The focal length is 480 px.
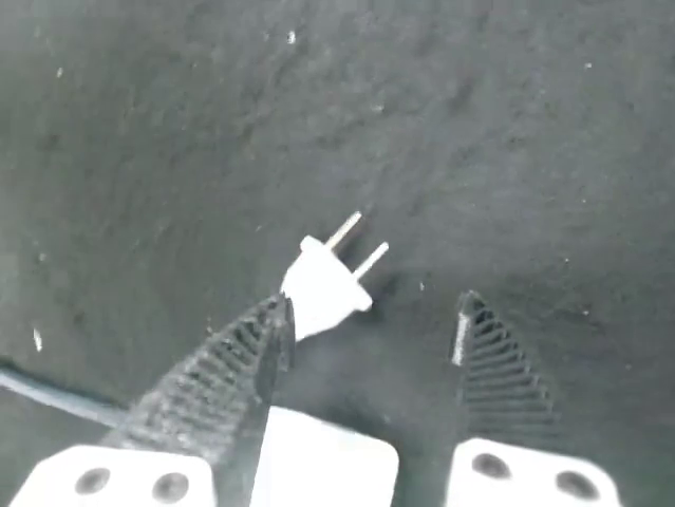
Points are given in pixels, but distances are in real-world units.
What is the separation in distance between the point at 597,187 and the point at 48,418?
186 mm

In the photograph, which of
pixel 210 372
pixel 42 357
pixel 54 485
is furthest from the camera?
pixel 42 357

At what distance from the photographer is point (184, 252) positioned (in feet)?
0.492

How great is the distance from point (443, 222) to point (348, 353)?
0.159 ft

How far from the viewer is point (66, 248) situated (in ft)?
0.508

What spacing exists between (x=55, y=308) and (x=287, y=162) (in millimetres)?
91

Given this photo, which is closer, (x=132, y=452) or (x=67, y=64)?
(x=132, y=452)

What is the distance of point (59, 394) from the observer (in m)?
0.159

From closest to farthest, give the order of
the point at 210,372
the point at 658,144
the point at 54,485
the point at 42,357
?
the point at 54,485
the point at 210,372
the point at 658,144
the point at 42,357

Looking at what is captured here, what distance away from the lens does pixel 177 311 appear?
152mm

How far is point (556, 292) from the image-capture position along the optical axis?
0.137 metres

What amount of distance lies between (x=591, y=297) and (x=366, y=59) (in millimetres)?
93

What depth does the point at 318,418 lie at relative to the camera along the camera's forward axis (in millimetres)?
148

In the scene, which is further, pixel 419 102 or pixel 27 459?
pixel 27 459

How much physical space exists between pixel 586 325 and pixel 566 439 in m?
0.062

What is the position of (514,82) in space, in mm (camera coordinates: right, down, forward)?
(50, -48, 135)

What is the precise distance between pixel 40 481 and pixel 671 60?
17.0 centimetres

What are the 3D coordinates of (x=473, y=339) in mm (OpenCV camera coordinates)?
(30, 19, 108)

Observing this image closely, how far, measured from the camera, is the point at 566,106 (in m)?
0.133

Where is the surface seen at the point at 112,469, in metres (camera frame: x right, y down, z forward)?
(-0.034, 0.033, 0.073)

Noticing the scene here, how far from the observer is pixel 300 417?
14.8 cm

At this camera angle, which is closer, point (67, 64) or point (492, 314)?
point (492, 314)

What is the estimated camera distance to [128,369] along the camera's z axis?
0.509 ft
